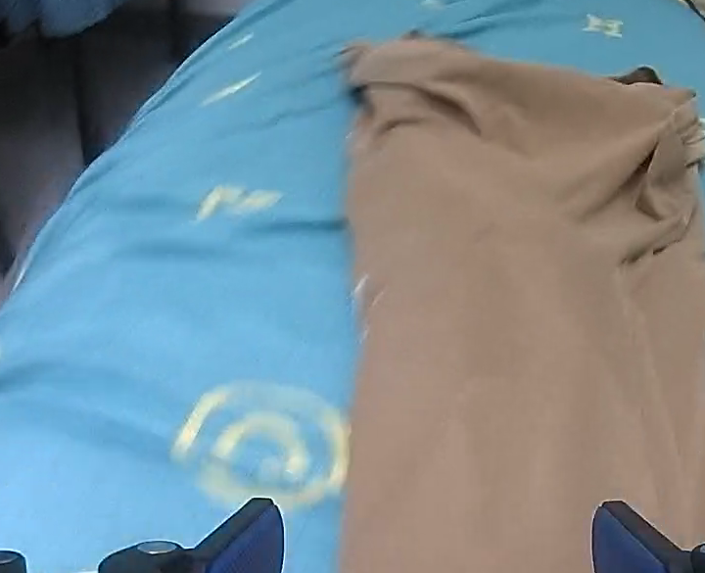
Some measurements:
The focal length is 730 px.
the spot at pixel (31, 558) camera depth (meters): 0.26
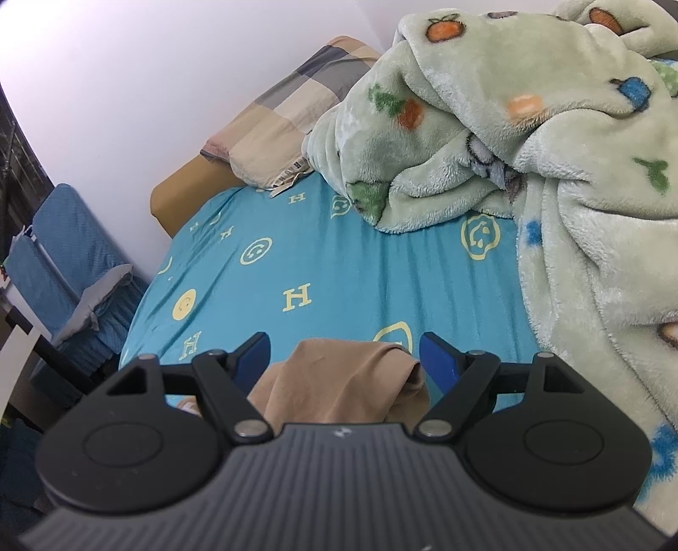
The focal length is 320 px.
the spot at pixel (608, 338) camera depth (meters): 0.15
